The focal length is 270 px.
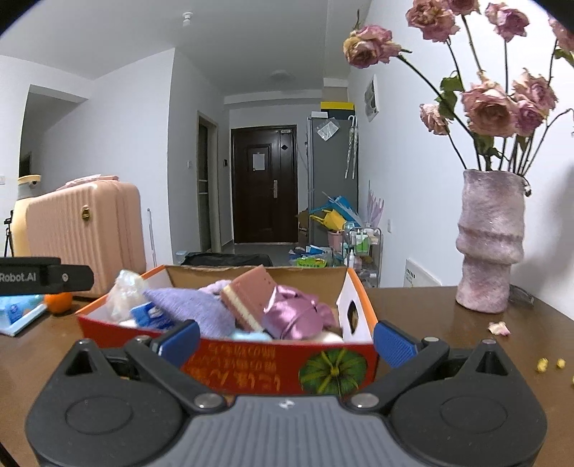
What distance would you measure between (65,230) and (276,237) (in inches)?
176.46

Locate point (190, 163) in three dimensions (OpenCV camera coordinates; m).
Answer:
(-1.199, -1.179, 2.994)

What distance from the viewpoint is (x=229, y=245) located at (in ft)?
15.43

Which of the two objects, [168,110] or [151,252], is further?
[151,252]

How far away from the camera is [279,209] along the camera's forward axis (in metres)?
4.73

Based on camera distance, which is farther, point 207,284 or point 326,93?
point 326,93

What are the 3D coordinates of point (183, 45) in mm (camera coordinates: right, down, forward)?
(-1158, -2375, 2087)

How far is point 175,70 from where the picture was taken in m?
2.23

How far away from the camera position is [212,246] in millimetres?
4045

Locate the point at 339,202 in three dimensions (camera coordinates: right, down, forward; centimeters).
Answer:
(49.1, -54.1, 247.4)

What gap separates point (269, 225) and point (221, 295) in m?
4.54

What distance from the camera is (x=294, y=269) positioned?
42.5cm

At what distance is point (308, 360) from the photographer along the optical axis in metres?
0.21

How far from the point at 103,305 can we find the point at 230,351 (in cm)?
20.0

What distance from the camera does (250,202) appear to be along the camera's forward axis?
472.2cm

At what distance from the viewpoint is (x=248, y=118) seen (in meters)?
4.26

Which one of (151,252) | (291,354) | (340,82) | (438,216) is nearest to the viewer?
(291,354)

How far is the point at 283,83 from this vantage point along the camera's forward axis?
3.55 metres

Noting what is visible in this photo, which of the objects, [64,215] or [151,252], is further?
[151,252]

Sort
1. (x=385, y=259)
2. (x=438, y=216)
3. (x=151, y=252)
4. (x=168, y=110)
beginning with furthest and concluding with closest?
(x=151, y=252), (x=168, y=110), (x=385, y=259), (x=438, y=216)

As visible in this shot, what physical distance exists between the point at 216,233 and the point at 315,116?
2.30m

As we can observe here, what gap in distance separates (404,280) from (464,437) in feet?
4.77

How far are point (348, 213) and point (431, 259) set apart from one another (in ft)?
4.18
